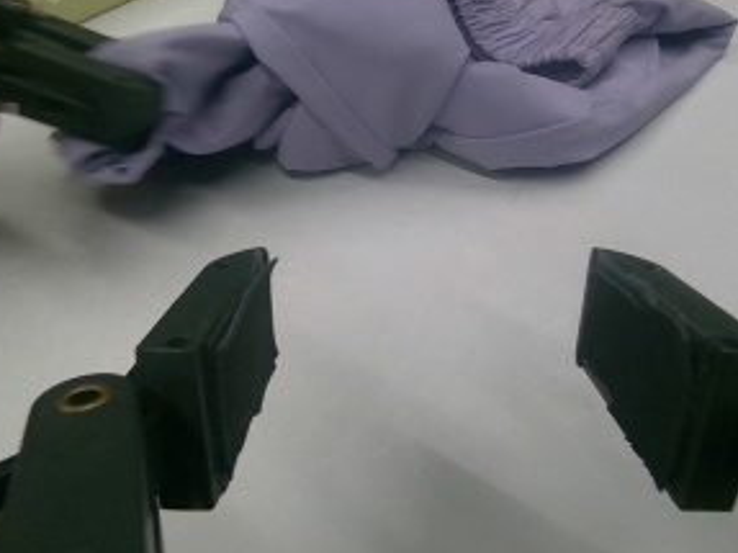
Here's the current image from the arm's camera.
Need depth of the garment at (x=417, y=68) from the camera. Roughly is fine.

about 19 centimeters

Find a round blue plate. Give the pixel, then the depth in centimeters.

I'd need a view that shows the round blue plate, and this one doesn't.

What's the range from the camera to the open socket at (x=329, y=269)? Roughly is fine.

I don't see the open socket anywhere in the frame.

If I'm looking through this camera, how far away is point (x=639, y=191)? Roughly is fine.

about 19 centimeters

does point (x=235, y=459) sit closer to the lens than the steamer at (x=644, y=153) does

I can't spot any steamer.

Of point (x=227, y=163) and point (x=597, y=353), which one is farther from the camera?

point (x=227, y=163)

